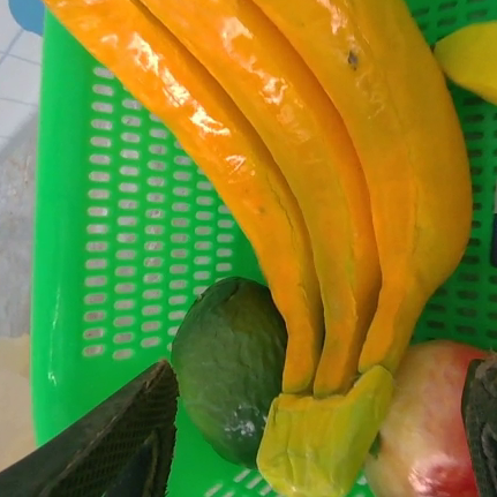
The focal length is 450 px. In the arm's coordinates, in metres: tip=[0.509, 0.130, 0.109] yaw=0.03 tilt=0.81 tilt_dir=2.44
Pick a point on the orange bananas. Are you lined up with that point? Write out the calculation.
Orange bananas: pixel (283, 151)
Where the gripper would land if lowered straight down: (448, 333)
Error right in the image ≈ -0.058 m
Error up in the image ≈ 0.065 m
Image right, in the arm's axes = (cos(yaw), sin(yaw)) = (cos(0.03), sin(0.03)) = (1.000, 0.030)
Image up, in the arm's axes = (-sin(yaw), cos(yaw)) = (-0.030, 1.000)
Move = error right * image right + error up * image up = -0.058 * (1.000, 0.030) + 0.065 * (-0.030, 1.000) = (-0.060, 0.063) m
Goal = tip + move = (0.509, 0.130) + (-0.060, 0.063) = (0.449, 0.193) m
Length of the move = sqrt((-0.060)^2 + 0.063^2) = 0.087 m
Lined up (within 0.02 m)? 0.087 >= 0.02, so no
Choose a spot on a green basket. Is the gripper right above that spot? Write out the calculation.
Green basket: pixel (110, 232)
Where the gripper would land if lowered straight down: (448, 333)
Error right in the image ≈ -0.126 m
Error up in the image ≈ 0.035 m
Image right, in the arm's axes = (cos(yaw), sin(yaw)) = (cos(0.03), sin(0.03)) = (1.000, 0.030)
Image up, in the arm's axes = (-sin(yaw), cos(yaw)) = (-0.030, 1.000)
Move = error right * image right + error up * image up = -0.126 * (1.000, 0.030) + 0.035 * (-0.030, 1.000) = (-0.127, 0.031) m
Goal = tip + move = (0.509, 0.130) + (-0.127, 0.031) = (0.382, 0.161) m
Length of the move = sqrt((-0.127)^2 + 0.031^2) = 0.131 m
Lined up (within 0.02 m)? 0.131 >= 0.02, so no
